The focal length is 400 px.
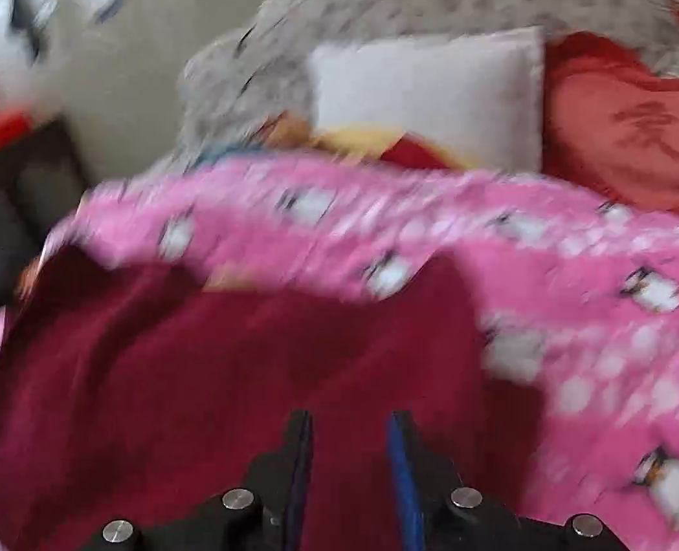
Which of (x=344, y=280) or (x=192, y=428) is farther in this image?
(x=344, y=280)

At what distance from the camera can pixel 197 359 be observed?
19.4 centimetres

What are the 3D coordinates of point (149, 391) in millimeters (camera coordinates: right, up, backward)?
(-101, -59, -188)

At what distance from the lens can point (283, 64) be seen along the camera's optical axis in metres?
0.736

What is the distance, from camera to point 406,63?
0.587m

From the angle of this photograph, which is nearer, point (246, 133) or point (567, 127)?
point (567, 127)

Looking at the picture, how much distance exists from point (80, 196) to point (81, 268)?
174.9cm

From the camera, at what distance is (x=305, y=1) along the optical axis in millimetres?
671

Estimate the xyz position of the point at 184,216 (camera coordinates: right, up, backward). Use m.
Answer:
(-0.140, 0.056, -0.343)

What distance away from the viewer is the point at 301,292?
0.723ft

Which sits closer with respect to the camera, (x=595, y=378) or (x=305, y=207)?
(x=595, y=378)

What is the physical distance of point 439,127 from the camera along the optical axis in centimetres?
55.7

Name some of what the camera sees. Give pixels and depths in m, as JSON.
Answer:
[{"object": "garment", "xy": [210, 367], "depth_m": 0.191}]

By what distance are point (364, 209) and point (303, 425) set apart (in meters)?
0.266

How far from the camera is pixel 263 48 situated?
2.438ft

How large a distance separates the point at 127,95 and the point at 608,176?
1.495 metres

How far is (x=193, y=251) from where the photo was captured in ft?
1.036

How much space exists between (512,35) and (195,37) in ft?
3.135
